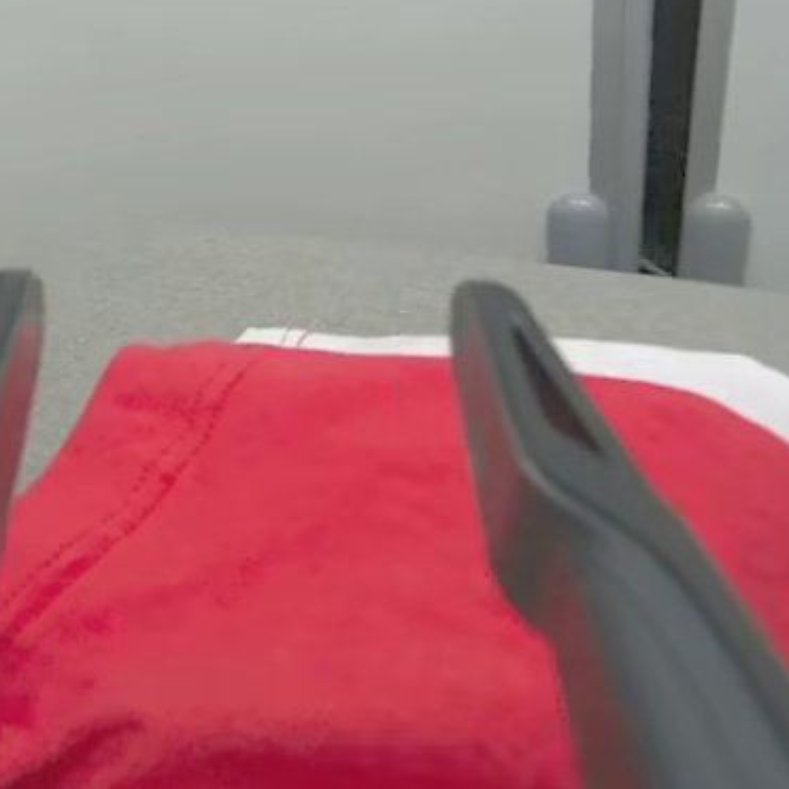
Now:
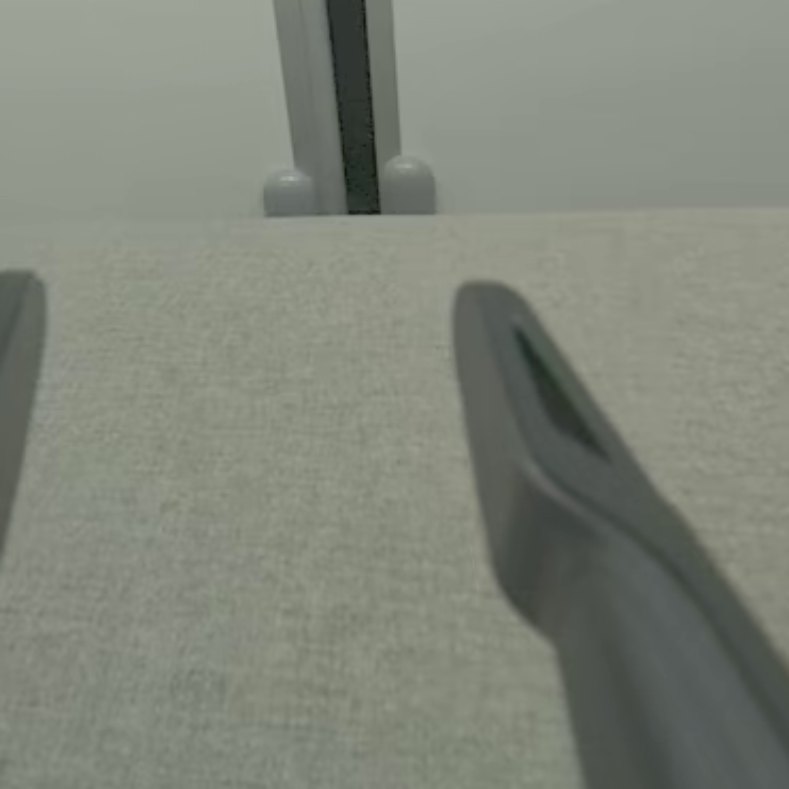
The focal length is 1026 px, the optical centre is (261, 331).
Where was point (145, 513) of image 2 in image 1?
hidden
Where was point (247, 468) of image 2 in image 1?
hidden
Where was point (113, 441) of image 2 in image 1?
hidden
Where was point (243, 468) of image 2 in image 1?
hidden
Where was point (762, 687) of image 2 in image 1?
on the gripper
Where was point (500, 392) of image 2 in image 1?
on the gripper
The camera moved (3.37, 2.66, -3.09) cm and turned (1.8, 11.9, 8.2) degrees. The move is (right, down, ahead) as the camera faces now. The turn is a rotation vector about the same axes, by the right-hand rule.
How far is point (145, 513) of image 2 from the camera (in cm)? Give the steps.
In image 1: hidden, so can't triangulate
Estimated depth ≈ 26.5 cm
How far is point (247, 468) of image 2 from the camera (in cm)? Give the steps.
In image 1: hidden, so can't triangulate
Estimated depth ≈ 27.4 cm
